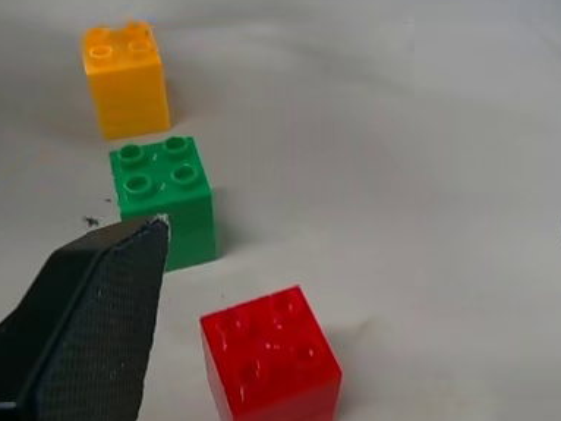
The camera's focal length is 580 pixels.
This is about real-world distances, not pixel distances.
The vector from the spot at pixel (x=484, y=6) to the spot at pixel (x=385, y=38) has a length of 0.090 m.
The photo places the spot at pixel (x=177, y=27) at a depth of 0.316 m.
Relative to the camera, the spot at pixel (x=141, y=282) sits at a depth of 0.089 m.
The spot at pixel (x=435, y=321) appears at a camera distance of 0.197 m.
